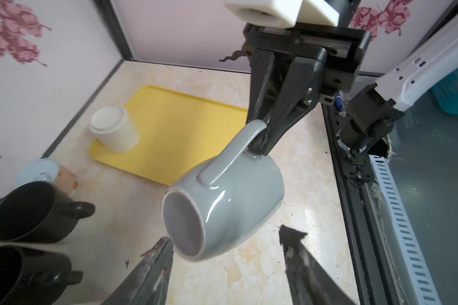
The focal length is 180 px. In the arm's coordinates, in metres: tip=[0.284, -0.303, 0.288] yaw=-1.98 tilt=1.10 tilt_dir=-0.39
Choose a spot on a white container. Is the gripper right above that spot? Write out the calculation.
White container: pixel (114, 128)
Spot straight below the gripper: (230, 274)
Offset right in the image ≈ -0.248 m
Offset up in the image ≈ 0.247 m
Image right, in the arm's axes = (cos(yaw), sin(yaw)) = (cos(-1.98), sin(-1.98)) = (-0.398, -0.917)
Image up, in the arm's axes = (-sin(yaw), cos(yaw)) = (0.917, -0.398)
Move = offset right × image right + offset up × image up = -0.248 × (-0.398, -0.917) + 0.247 × (0.917, -0.398) = (0.325, 0.129) m
Target = tip + move = (0.284, -0.303) + (0.325, 0.129) = (0.609, -0.174) m
Distance to move = √(0.325² + 0.129²) = 0.350 m
Lined up (within 0.02 m)? 0.350 ≥ 0.02, so no
